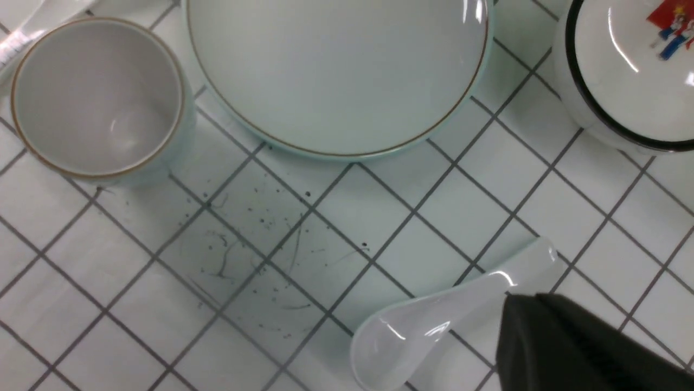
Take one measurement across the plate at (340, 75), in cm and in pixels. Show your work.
Physical size ≈ 15.8 cm
Edge pixels: (207, 80), (476, 80)
Apparent size = 476 - 207 = 269 px
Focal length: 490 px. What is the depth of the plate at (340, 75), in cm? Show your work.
Distance = focal length · physical size / apparent size = 490 · 15.8 / 269 = 28.8 cm
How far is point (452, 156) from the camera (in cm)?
30.6
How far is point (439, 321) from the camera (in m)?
0.287
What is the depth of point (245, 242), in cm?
28.5
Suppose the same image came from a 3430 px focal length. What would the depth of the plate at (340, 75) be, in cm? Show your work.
Distance = focal length · physical size / apparent size = 3430 · 15.8 / 269 = 201.5 cm
